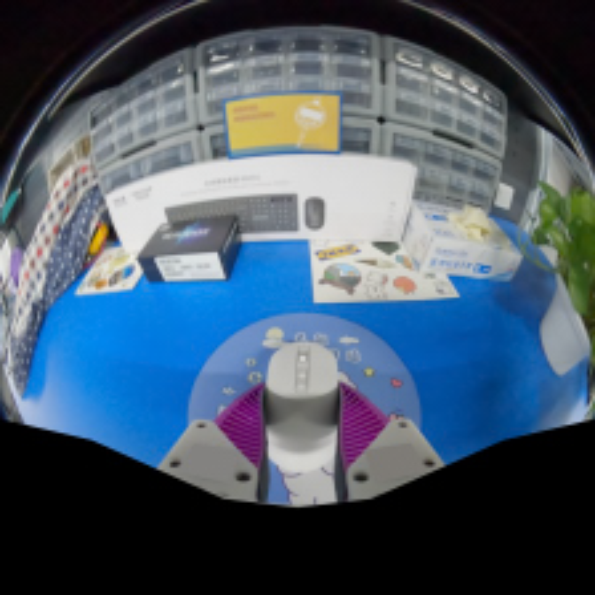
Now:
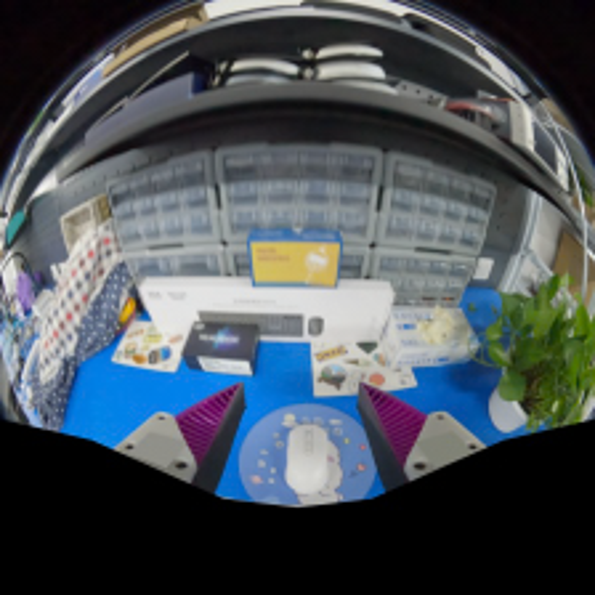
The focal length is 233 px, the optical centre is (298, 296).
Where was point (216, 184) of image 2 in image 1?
[194, 71]
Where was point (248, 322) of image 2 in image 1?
[225, 213]
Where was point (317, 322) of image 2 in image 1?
[316, 206]
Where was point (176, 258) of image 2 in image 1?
[148, 159]
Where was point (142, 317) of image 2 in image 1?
[114, 245]
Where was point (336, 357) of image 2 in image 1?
[344, 256]
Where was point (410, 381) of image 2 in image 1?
[449, 290]
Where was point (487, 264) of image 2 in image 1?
[508, 191]
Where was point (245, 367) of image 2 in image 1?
[214, 265]
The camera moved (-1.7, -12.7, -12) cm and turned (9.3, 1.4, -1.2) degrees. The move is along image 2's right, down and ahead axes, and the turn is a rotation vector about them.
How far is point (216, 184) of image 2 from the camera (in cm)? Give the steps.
Same point in image 1: (194, 71)
Lens distortion: too large to triangulate
Depth ≈ 35.8 cm
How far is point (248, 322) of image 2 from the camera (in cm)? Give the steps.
Same point in image 1: (225, 213)
Lens distortion: too large to triangulate
Depth ≈ 46.3 cm
